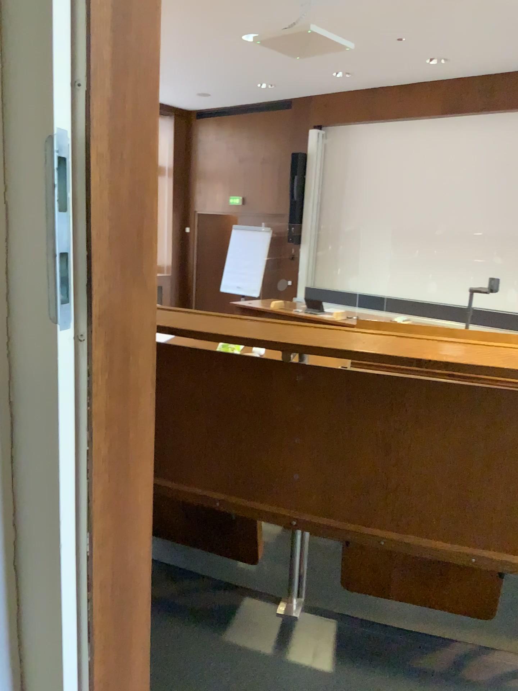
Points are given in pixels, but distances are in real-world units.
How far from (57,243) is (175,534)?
4.81ft

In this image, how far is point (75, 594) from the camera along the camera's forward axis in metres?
0.54

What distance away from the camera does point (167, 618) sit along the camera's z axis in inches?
57.4

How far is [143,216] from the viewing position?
1.79 feet

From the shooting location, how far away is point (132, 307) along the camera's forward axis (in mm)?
562

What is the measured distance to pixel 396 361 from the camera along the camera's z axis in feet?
3.88

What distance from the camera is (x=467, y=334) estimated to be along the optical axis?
1.19 meters

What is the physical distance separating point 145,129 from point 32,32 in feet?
0.37

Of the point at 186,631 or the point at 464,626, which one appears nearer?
the point at 186,631

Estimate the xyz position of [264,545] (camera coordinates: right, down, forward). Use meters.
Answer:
(0.03, 0.82, 2.28)

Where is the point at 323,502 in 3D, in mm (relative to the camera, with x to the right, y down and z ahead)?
(166, 415, 1459)

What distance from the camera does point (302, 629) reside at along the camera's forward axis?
1.48 meters

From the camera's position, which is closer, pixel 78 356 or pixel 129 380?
pixel 78 356

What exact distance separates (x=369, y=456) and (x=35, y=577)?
977 millimetres

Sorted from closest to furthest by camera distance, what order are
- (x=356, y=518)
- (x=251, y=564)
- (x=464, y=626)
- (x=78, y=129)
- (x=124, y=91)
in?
(x=78, y=129) < (x=124, y=91) < (x=356, y=518) < (x=464, y=626) < (x=251, y=564)

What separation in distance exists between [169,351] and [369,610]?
1073mm

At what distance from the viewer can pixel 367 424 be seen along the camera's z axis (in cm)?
137

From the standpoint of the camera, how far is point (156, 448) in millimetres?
1626

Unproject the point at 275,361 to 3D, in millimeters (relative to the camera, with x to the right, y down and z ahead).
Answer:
(41, 57, 1378)

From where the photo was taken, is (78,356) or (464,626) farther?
(464,626)

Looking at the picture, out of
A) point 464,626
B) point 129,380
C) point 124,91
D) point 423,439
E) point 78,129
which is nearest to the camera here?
point 78,129

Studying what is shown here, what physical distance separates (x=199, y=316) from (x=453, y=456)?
26.4 inches

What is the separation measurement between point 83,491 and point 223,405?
3.20 feet
